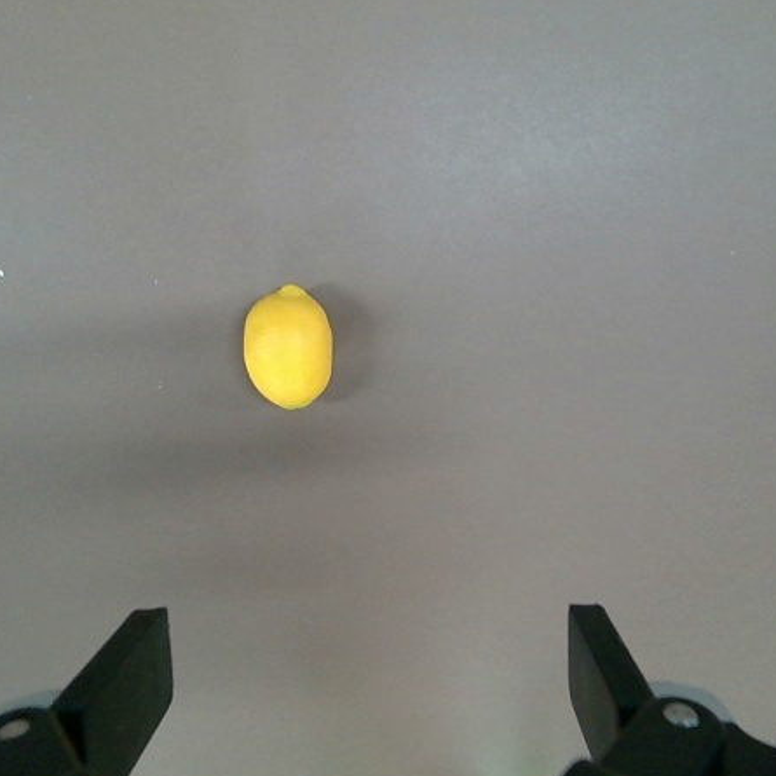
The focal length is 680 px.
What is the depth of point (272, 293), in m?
0.49
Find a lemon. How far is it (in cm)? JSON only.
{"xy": [288, 333], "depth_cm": 46.8}
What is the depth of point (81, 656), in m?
0.59
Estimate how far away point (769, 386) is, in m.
0.54
